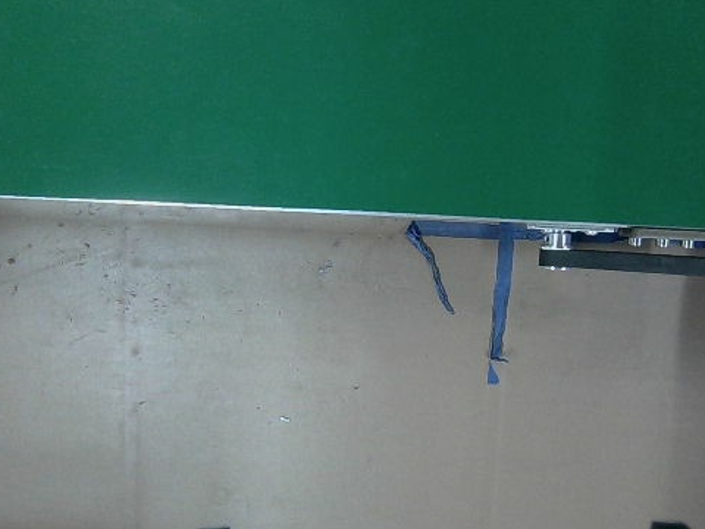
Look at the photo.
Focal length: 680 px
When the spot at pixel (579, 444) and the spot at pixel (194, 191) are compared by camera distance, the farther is the spot at pixel (579, 444).
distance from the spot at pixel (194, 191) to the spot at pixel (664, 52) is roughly 10.4 in
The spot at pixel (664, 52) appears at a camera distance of 14.2 in.
